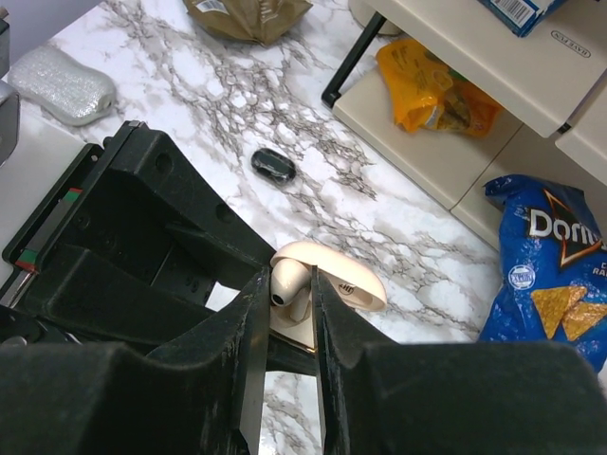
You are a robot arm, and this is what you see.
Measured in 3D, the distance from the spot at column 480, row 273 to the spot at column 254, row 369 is 0.490 m.
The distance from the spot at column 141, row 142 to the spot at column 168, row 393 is 0.104 m.
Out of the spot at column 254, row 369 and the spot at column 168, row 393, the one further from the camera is the spot at column 254, row 369.
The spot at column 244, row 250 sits 0.158 m from the camera.
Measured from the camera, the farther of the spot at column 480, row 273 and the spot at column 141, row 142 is the spot at column 480, row 273.
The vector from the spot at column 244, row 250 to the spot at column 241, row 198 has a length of 0.381 m.
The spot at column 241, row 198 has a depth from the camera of 0.529 m.
